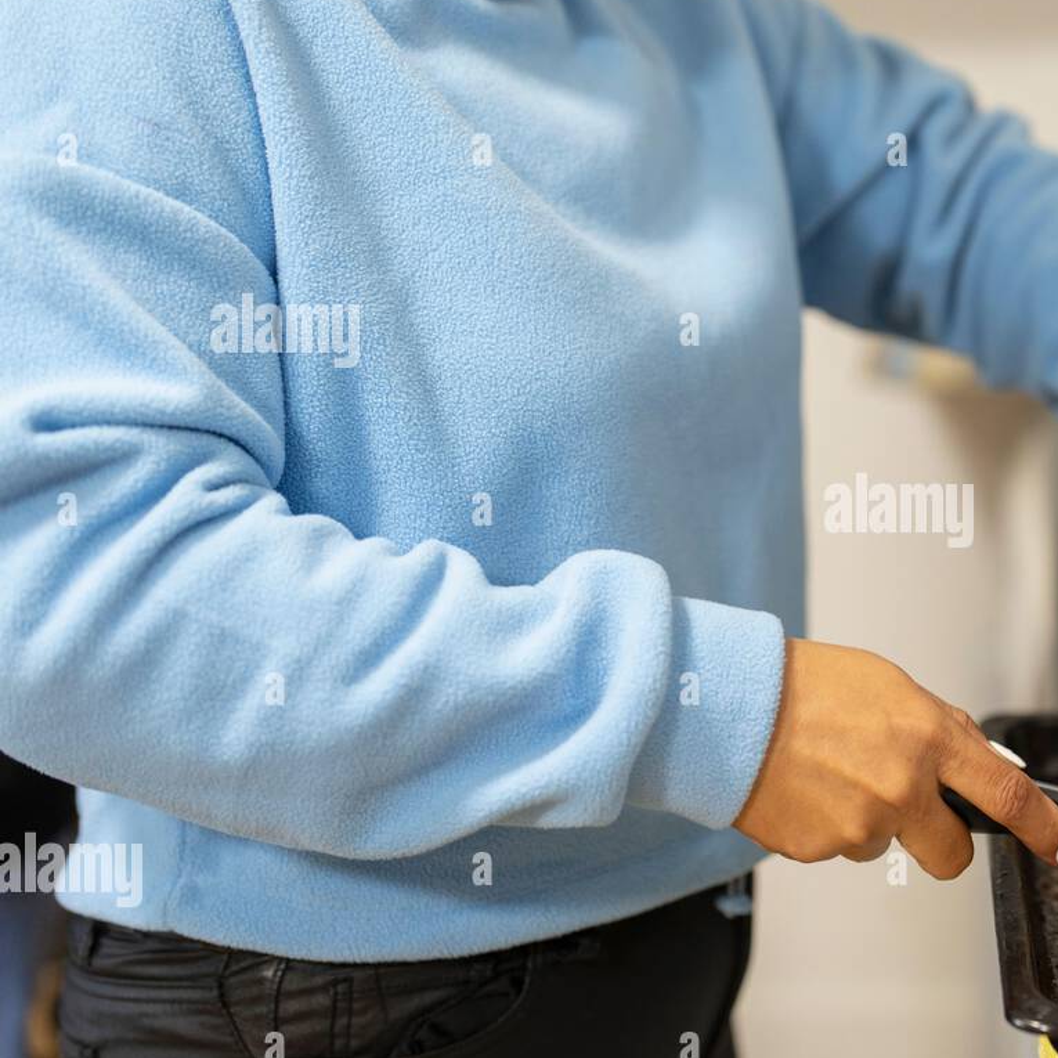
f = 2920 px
[request] How far away from the viewer does the black trousers seen at x=412, y=1022 sit?
a. 136 cm b. 250 cm c. 458 cm
[reply] a.
[request] Which object, the spot at pixel x=602, y=881 or the spot at pixel x=44, y=115, has more distance to the camera?
a. the spot at pixel x=602, y=881 b. the spot at pixel x=44, y=115
[reply] a.
[request] Please tell me the depth of the spot at pixel x=577, y=91 as seen from the camera.
a. 208 cm b. 312 cm c. 468 cm d. 139 cm
[reply] d.
[request] Looking at this photo, what's the depth of the spot at pixel x=964, y=313?
a. 168 cm b. 78 cm
[reply] a.
